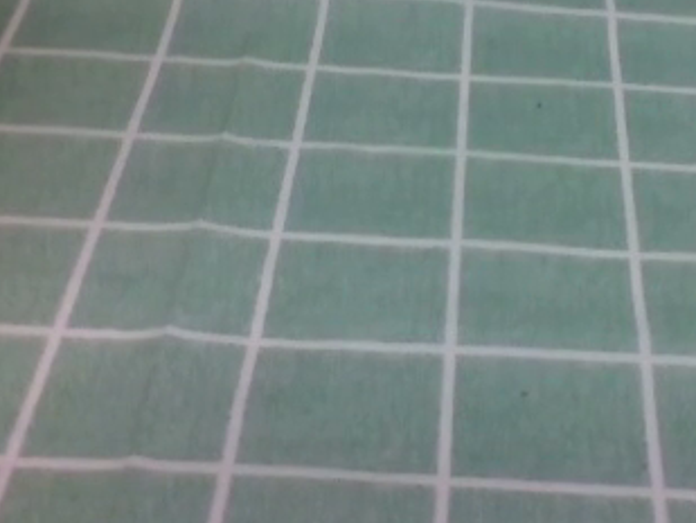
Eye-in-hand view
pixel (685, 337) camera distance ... 0.340 meters
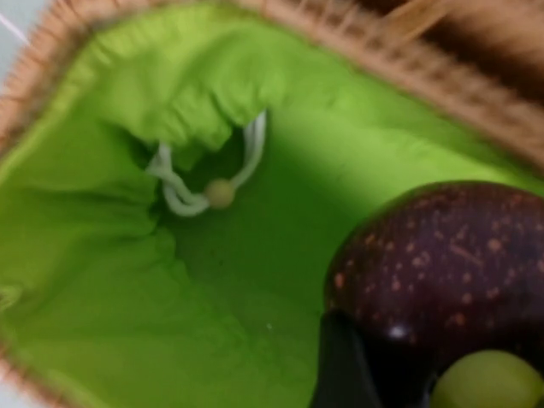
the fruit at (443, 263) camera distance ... 0.093 meters
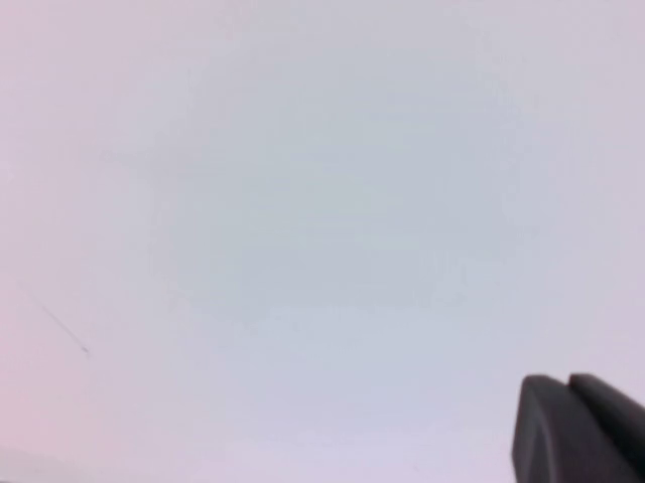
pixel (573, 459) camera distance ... 0.085 meters
